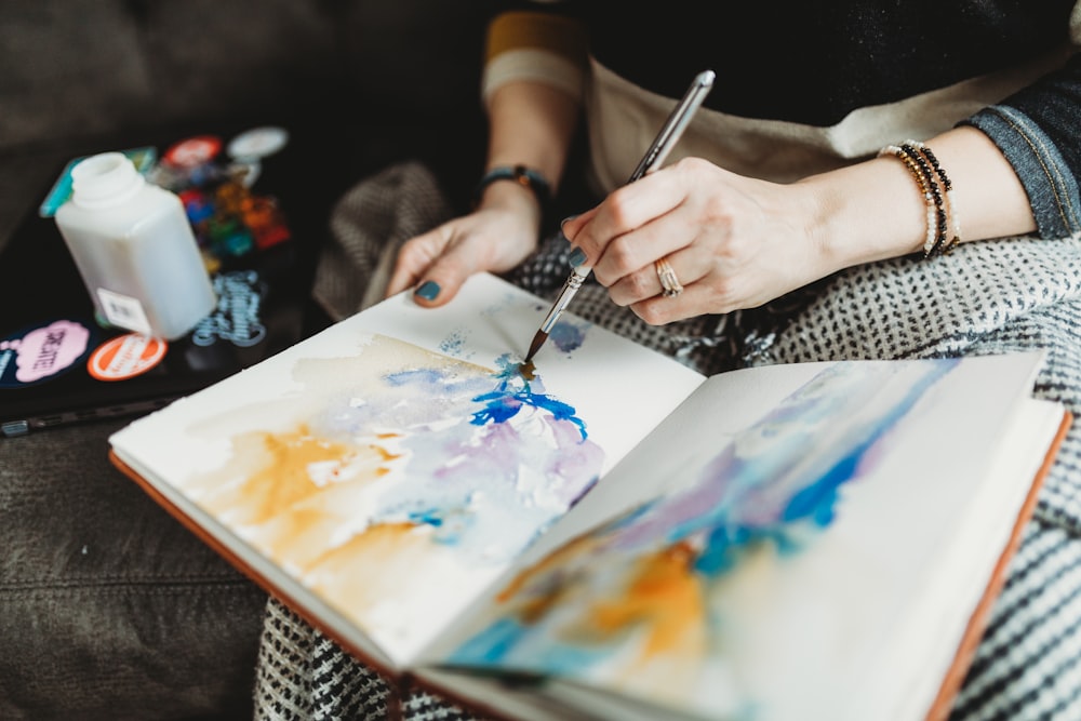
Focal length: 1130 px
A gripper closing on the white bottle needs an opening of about 2.2 inches.
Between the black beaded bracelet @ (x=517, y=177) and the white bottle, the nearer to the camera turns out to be the white bottle.
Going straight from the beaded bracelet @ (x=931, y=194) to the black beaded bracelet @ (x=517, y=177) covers 8.9 inches.
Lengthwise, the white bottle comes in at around 3.8 inches.
